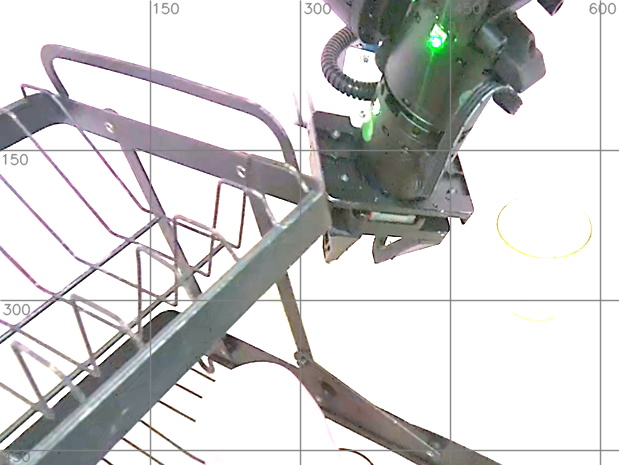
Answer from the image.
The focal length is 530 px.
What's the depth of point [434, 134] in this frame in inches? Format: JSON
{"result_in": 11}

